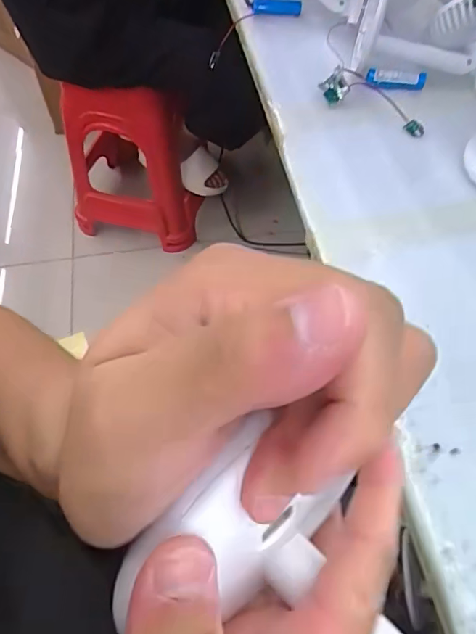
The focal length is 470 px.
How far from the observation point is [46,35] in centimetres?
110.2

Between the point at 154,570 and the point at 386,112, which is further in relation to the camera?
the point at 386,112

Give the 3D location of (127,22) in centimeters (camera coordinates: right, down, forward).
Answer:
(-23.0, -61.2, 98.0)

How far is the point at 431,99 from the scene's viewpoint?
0.54 meters

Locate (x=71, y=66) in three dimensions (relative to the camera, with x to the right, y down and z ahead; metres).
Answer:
(-0.408, -0.615, 1.157)

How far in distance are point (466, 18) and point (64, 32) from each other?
0.92m

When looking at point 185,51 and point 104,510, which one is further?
point 185,51

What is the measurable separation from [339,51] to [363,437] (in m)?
0.65

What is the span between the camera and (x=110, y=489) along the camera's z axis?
10.5 centimetres

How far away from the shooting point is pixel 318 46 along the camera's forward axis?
2.091ft

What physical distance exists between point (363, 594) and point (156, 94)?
1.16 metres

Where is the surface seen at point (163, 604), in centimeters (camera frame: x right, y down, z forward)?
(-1.7, 6.7, 11.0)

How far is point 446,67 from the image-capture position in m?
0.53

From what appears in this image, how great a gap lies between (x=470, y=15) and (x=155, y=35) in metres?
0.73

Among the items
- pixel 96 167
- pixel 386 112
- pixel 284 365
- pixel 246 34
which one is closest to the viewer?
pixel 284 365

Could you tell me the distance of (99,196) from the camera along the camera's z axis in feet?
4.71

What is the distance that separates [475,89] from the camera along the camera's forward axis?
0.52 metres

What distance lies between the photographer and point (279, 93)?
73.3 cm

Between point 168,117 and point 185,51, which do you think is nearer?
point 185,51

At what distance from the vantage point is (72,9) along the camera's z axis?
1.00m

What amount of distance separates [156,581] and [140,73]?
1207mm

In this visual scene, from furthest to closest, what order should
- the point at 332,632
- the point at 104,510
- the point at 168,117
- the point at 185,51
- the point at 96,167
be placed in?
the point at 96,167, the point at 168,117, the point at 185,51, the point at 332,632, the point at 104,510

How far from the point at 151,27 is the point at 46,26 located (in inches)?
11.19
